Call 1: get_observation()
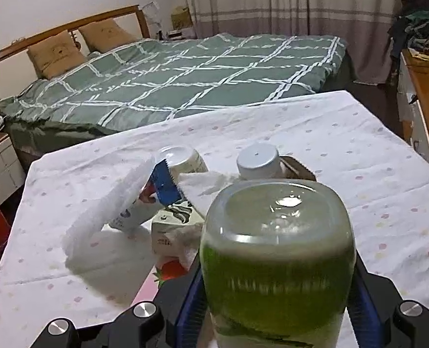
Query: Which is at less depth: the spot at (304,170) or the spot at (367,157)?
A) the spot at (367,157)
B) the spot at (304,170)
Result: B
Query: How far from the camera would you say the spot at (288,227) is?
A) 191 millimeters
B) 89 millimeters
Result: B
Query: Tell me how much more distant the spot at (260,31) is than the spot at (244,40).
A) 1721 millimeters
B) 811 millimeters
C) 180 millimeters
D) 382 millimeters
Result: B
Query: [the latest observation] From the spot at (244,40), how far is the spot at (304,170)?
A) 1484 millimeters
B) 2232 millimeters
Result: B
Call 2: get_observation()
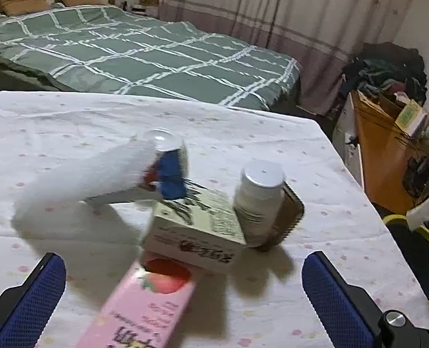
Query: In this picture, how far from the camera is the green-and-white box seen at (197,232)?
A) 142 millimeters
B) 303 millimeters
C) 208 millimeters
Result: C
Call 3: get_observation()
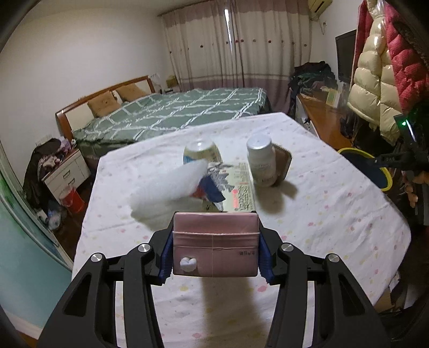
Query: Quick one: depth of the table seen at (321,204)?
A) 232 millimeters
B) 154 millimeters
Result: A
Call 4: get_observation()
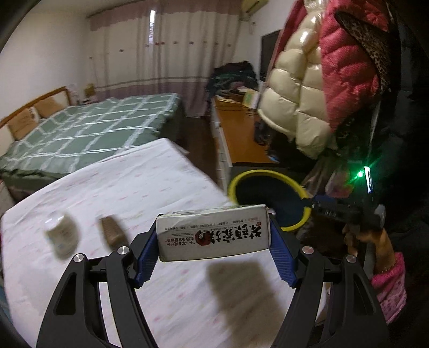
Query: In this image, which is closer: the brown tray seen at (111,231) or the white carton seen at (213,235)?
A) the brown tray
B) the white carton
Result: B
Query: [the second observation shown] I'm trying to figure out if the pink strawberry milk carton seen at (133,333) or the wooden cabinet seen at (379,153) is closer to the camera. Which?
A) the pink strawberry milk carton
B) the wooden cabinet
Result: A
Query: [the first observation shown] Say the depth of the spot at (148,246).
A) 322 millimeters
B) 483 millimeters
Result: A
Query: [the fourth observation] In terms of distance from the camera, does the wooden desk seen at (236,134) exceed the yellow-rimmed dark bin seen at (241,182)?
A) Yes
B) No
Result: A
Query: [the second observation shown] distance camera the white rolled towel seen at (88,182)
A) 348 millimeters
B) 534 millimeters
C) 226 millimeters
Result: C
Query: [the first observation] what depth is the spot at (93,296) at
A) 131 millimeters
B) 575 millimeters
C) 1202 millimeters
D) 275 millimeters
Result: D
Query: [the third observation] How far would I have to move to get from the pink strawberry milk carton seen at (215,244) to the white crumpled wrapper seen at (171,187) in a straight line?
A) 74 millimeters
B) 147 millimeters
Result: B
